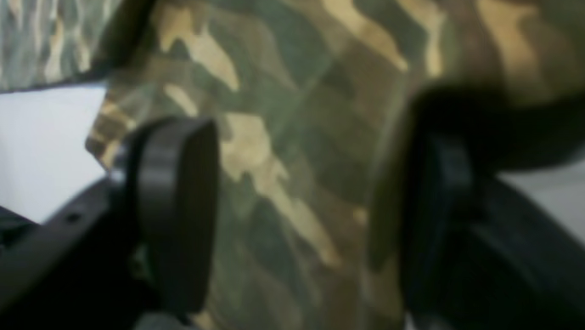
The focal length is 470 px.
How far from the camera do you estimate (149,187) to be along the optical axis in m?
0.083

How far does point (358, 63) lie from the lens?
12.4 cm

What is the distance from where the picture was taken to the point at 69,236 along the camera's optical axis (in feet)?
0.246

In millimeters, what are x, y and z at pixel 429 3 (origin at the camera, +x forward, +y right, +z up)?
(110, 32, 38)

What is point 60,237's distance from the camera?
7.5 cm

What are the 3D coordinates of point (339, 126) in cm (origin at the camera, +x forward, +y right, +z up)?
(12.7, 1.3, 1.0)

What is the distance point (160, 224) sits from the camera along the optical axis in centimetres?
8.4

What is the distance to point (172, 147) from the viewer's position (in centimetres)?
8.6

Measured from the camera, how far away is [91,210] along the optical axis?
3.24 inches

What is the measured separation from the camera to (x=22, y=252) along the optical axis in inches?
2.82

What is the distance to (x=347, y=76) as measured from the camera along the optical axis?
126 millimetres
